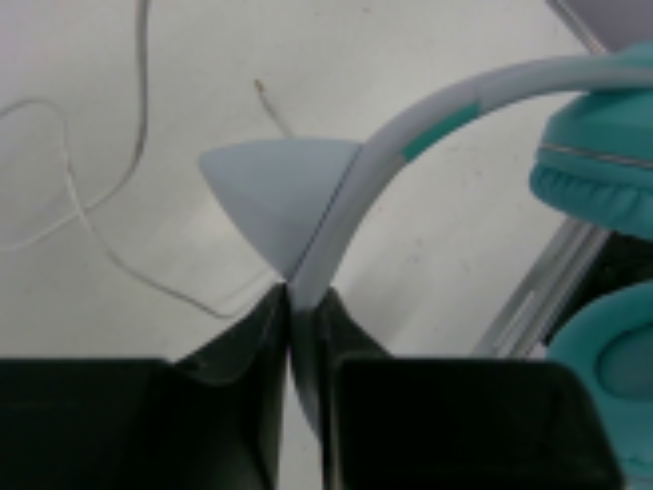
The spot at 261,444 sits 78 mm from the camera.
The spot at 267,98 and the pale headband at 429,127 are 275 mm apart.
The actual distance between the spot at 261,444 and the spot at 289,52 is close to 363 mm.
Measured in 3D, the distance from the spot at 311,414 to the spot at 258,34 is 346 mm.
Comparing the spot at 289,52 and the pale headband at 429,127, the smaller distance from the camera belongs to the pale headband at 429,127.
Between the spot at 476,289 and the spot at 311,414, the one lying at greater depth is the spot at 476,289.
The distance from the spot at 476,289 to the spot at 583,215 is 279 mm.
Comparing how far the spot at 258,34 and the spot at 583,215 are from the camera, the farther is the spot at 258,34.
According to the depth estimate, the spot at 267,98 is 356 mm from the camera.
